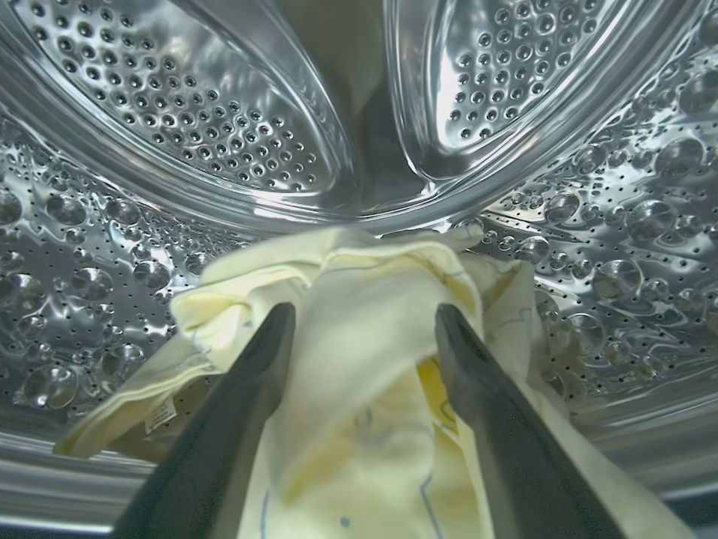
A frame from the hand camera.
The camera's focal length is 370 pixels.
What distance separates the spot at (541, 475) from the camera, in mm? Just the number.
57
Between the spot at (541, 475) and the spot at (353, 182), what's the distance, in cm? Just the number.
30.4
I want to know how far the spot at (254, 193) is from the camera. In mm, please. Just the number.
340
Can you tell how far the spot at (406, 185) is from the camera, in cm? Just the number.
33.6
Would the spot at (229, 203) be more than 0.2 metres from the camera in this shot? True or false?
true
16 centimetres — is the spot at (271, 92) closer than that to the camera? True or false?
false
